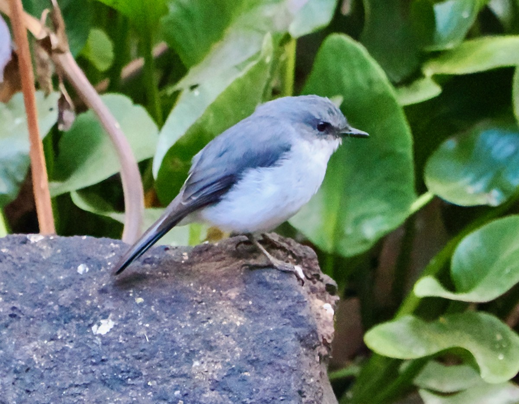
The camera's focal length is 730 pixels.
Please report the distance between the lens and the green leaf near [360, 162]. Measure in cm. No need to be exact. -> 38 centimetres.
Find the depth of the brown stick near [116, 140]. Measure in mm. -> 364 millimetres.
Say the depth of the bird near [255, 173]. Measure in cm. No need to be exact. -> 31 centimetres.
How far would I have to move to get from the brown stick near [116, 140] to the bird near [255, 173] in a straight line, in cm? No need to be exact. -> 9 centimetres.
